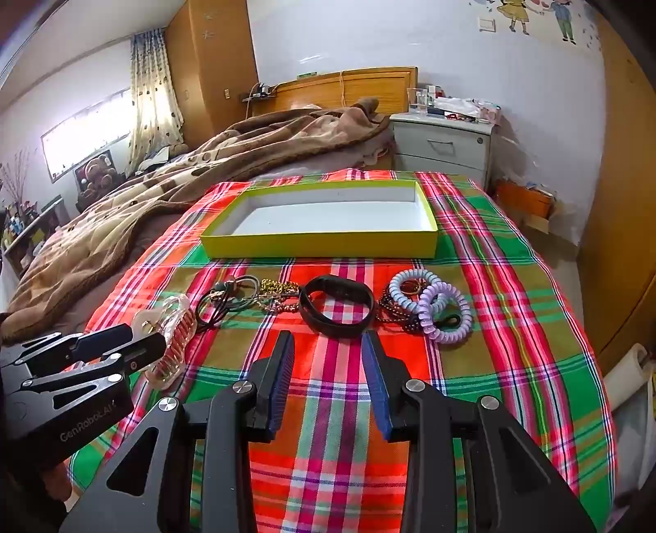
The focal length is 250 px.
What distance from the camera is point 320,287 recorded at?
8.93 inches

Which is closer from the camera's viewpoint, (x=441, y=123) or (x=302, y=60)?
(x=441, y=123)

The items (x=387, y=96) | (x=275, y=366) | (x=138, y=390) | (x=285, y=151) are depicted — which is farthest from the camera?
(x=387, y=96)

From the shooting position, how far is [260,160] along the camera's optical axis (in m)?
0.675

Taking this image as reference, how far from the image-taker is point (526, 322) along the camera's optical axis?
0.567ft

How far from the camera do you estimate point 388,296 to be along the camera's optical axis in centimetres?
21.5

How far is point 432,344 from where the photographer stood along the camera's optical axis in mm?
177

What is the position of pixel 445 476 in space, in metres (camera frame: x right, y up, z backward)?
(0.028, -0.047, -0.040)

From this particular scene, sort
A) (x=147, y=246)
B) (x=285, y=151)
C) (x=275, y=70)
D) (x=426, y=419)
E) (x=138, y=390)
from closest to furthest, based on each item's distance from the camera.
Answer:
(x=426, y=419) < (x=138, y=390) < (x=147, y=246) < (x=285, y=151) < (x=275, y=70)

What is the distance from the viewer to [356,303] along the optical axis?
0.222 m

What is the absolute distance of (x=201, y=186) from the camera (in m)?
0.588

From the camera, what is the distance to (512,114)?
0.791m

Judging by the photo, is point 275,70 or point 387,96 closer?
point 387,96

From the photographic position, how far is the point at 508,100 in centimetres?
76.2

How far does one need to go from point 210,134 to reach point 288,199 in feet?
6.321

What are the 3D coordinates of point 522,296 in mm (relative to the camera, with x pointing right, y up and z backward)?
(195, -21, -194)

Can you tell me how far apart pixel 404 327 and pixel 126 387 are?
7.57 inches

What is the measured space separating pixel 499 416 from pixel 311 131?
1.256 metres

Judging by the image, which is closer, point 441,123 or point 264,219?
point 264,219

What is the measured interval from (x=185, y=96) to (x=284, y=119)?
1344 mm

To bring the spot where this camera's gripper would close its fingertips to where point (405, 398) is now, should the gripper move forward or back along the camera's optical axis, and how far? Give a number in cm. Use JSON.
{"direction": "back", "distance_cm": 5.6}

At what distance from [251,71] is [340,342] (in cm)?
242.7

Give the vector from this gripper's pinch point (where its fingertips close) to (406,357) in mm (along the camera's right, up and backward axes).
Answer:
(58, -24, -43)

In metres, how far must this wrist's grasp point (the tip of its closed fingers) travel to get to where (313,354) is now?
0.061

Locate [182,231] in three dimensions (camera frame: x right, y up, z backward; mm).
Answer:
(-252, 76, -386)

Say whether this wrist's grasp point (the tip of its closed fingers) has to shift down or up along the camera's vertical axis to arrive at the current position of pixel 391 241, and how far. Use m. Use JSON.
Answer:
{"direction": "up", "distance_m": 0.070}

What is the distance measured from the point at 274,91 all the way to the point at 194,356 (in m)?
2.074
